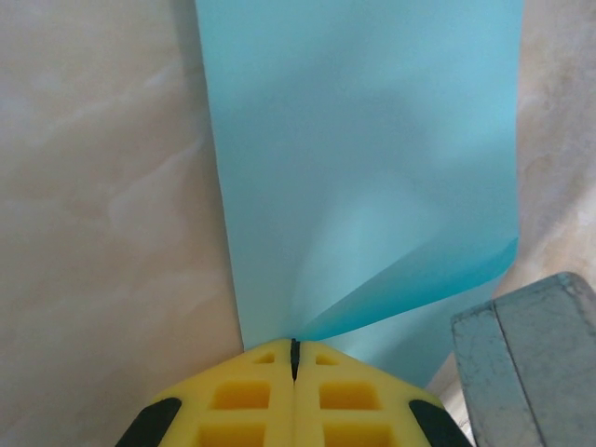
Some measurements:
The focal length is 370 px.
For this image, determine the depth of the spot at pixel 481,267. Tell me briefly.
13.2 centimeters or so.
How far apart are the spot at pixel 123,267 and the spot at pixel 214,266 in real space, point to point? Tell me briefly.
1.7 centimeters
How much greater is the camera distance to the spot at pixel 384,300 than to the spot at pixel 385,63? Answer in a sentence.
I'd say 2.5 centimeters.
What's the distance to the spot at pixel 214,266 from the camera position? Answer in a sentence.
The depth is 7.5 centimeters.
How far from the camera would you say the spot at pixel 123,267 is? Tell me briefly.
About 6.6 centimeters.
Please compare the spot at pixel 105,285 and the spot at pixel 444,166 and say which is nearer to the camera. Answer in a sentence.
Pretty sure it's the spot at pixel 105,285.
